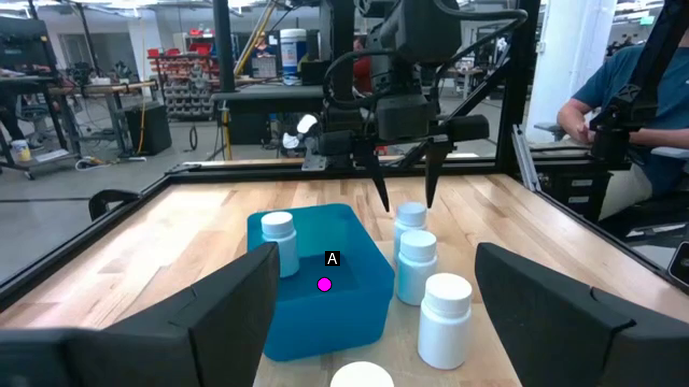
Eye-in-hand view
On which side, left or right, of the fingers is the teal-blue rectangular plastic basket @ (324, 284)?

left

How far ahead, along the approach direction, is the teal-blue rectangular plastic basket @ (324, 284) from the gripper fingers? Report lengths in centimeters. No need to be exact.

26 cm

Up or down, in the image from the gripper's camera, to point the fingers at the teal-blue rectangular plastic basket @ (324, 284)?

down

